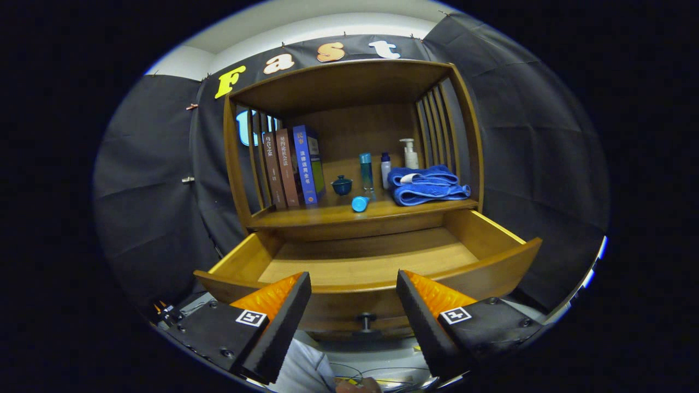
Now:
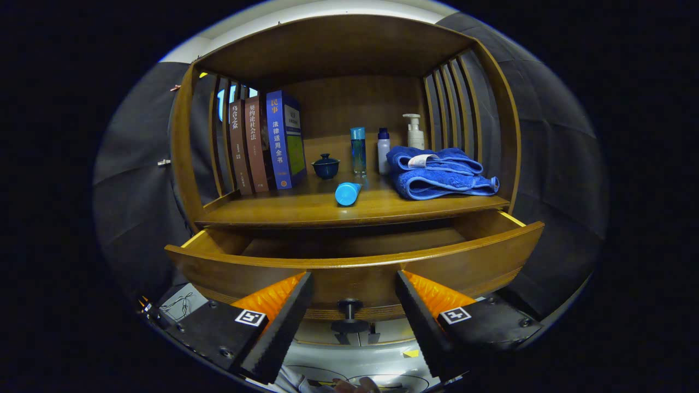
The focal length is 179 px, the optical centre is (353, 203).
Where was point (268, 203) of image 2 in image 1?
[300, 213]
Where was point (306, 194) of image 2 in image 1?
[329, 206]
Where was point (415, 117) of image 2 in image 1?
[409, 141]
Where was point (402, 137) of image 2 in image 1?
[400, 158]
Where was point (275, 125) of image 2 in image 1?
[302, 154]
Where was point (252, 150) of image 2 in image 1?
[285, 173]
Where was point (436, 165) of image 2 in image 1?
[420, 181]
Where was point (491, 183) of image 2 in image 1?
[463, 190]
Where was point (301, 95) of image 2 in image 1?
[317, 125]
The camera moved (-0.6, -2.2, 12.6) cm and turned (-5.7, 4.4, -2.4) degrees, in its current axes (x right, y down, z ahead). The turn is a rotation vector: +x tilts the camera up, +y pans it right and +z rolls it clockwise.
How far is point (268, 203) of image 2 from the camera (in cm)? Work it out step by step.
In image 1: (300, 213)
Lens distortion: too large to triangulate
Depth ≈ 28.6 cm
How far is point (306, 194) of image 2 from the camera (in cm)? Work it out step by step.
In image 1: (329, 206)
Lens distortion: small
Without the rotation = (329, 206) rotated by (5.7, -4.4, 2.4) degrees = (315, 187)
Shift in x = 315 − 306 = 9 px, too small to triangulate
Depth ≈ 32.5 cm
